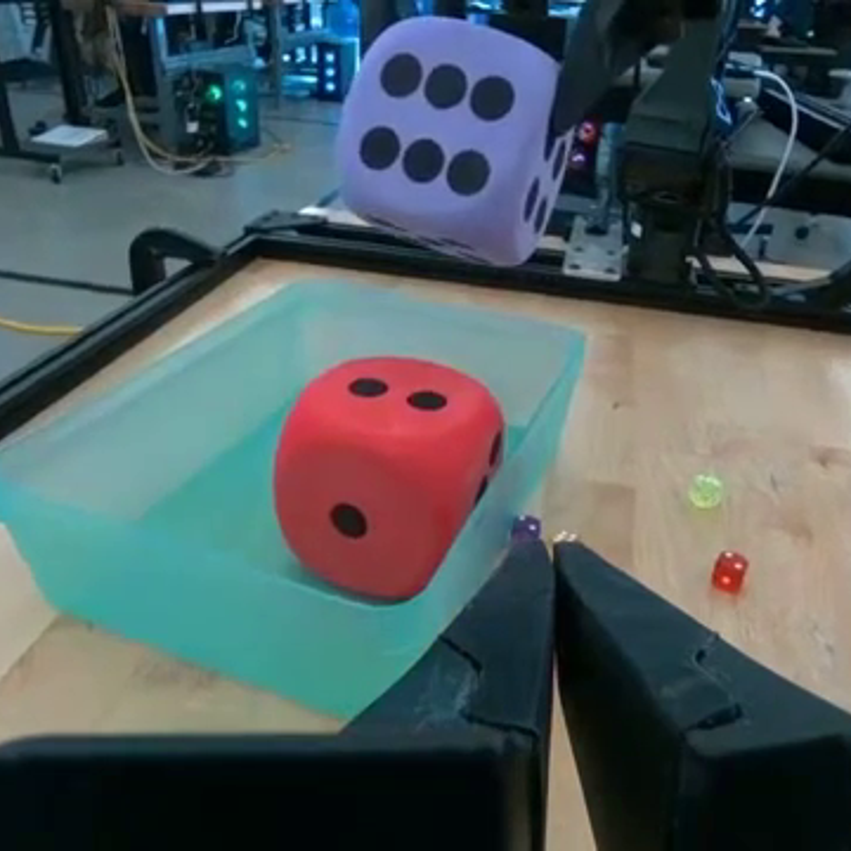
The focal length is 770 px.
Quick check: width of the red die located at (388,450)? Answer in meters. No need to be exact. ~0.08 m.
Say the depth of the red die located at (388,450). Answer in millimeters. ~295 mm.
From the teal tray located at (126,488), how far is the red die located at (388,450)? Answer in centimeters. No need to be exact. ~16 cm.
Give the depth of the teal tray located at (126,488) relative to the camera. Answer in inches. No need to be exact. ~15 in.
